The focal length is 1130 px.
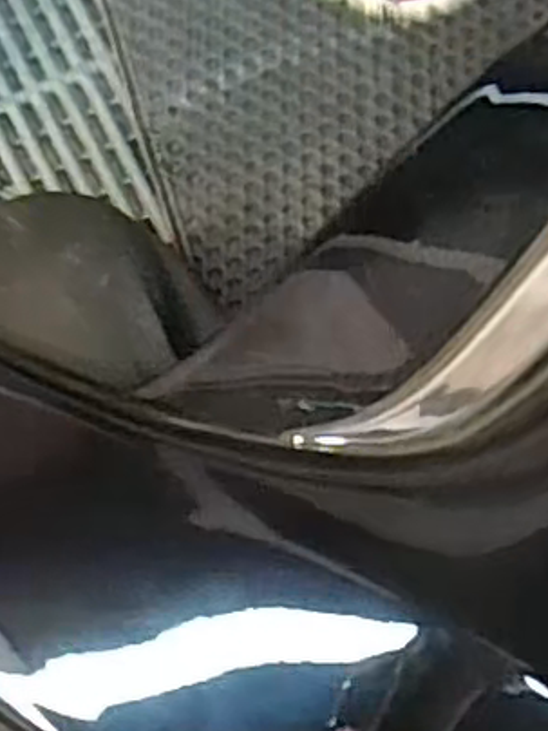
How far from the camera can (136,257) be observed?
41.9 centimetres

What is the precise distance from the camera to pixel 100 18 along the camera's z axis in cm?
56.8

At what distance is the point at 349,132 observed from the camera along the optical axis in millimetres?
565

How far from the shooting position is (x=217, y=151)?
55.4cm

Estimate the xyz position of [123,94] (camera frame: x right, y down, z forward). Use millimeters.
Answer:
(-74, -133, 563)

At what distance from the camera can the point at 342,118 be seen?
1.855 feet

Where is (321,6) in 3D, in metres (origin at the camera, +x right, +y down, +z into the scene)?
(0.023, -0.178, 0.578)

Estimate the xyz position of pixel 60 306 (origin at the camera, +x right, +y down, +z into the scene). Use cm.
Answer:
(-7.5, -2.1, 39.7)

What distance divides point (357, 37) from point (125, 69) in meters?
0.116

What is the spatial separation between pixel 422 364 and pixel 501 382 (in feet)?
0.089

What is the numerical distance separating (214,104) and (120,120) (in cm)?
4.7

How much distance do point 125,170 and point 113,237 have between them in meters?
0.147

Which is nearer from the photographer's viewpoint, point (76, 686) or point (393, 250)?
point (76, 686)

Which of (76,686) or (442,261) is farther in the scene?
(442,261)

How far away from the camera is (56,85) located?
0.561 meters

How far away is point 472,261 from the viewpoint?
16.04 inches

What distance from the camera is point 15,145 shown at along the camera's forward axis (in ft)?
1.813

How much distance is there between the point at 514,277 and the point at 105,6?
0.911 ft

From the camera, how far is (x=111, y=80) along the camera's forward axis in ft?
1.854

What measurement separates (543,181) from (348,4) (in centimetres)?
18.7
